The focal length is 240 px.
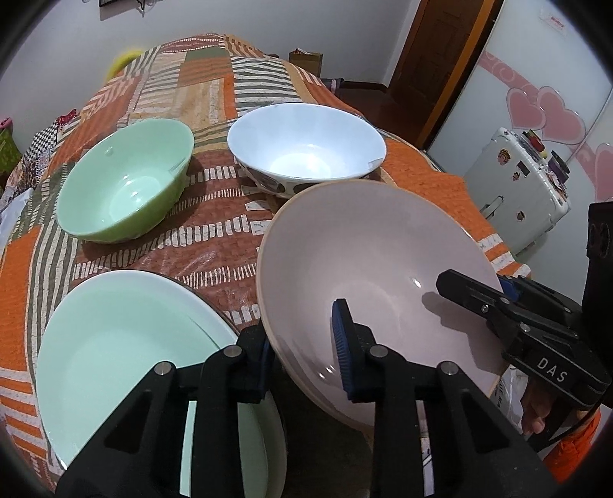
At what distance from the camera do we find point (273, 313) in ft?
0.310

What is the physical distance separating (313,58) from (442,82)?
41.37 inches

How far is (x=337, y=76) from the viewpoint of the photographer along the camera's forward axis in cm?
161.3

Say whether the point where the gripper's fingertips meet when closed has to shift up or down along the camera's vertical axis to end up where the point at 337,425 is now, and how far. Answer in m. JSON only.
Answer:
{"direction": "down", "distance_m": 0.068}

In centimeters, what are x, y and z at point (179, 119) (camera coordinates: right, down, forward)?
(-20.0, -20.1, 29.0)

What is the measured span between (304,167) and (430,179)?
132 mm

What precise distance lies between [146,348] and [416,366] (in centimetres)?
14.4

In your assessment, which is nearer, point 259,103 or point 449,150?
point 259,103

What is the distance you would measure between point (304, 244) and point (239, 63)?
1.606 ft

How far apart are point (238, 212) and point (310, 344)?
119 millimetres

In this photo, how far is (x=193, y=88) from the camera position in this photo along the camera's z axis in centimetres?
32.3

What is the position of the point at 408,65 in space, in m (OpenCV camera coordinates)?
(0.900, -1.606, 1.471)

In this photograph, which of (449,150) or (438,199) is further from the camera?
(449,150)

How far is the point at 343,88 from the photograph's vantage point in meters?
1.764

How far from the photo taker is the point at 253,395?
65 millimetres

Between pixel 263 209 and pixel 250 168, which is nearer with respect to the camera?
pixel 250 168

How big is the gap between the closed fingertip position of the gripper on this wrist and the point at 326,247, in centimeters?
4.2

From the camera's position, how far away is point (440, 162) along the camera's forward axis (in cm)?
113.4

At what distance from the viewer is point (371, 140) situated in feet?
0.683

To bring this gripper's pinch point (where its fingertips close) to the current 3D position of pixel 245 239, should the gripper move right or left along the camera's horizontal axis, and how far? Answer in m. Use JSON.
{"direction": "left", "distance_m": 0.045}

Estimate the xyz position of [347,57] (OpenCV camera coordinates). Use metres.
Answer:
(0.336, -1.574, 1.463)

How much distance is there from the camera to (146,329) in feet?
0.363

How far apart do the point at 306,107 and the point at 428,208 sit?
0.175 metres

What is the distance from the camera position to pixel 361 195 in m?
0.153

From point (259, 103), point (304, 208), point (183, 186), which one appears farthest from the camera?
point (259, 103)

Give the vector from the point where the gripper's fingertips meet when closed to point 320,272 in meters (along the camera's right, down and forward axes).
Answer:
(0.009, -0.019, 0.015)

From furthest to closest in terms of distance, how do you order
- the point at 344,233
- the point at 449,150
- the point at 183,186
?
1. the point at 449,150
2. the point at 183,186
3. the point at 344,233
